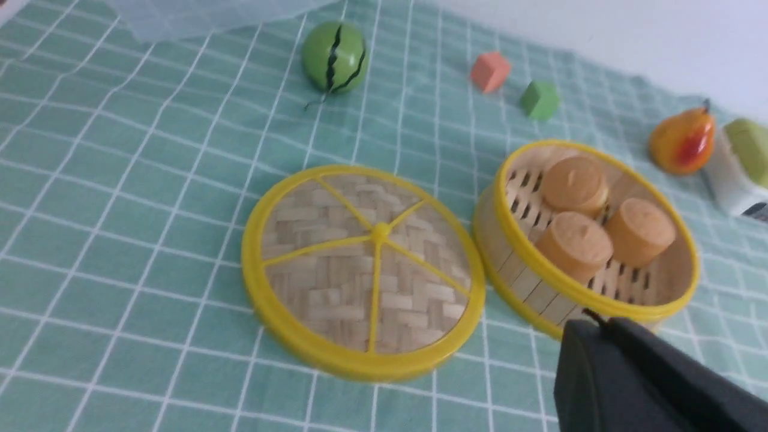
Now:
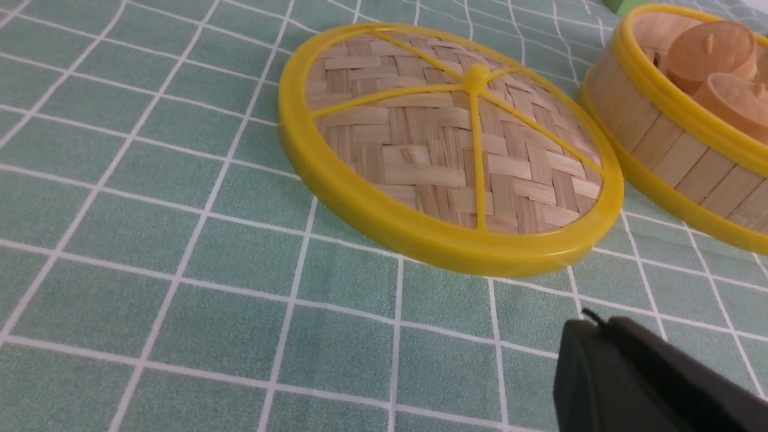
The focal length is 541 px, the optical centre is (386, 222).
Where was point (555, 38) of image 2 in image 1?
[468, 153]
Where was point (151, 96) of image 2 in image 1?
[152, 249]
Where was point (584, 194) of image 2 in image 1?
[450, 315]
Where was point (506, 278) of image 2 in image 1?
[388, 383]
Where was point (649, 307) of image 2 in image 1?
[486, 400]
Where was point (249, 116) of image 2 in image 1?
[220, 260]
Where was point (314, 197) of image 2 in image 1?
[261, 326]
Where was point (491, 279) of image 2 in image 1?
[376, 386]
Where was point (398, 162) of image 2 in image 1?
[319, 302]
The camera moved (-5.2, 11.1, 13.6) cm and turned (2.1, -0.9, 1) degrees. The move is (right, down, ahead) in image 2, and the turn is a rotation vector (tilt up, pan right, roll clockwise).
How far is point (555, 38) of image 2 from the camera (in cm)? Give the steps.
Match in image 1: (468, 153)
Lens distortion: small
Corrected for the turn = (468, 153) rotated by (-2.1, 0.9, -1) degrees = (475, 171)
Disparity in y = 171 - 38 = 133 px
Pixels from centre = 171 - 222 = -51 px
Depth = (focal length * move down - pixels from centre * move ahead) / disparity = (541 * 11.1 - (-51) * 13.6) / 133 = (6005.1 - (-693.6)) / 133 = 6698.7 / 133 = 50.4 cm
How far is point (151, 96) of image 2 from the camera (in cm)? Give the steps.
Match in image 1: (152, 249)
Lens distortion: small
Corrected for the turn = (152, 249) rotated by (-2.1, 0.9, -1) degrees = (162, 273)
Disparity in y = 273 - 96 = 177 px
Pixels from centre = 273 - 222 = 51 px
Depth = (focal length * move down - pixels from centre * move ahead) / disparity = (541 * 11.1 - 51 * 13.6) / 177 = (6005.1 - 693.6) / 177 = 5311.5 / 177 = 30.0 cm
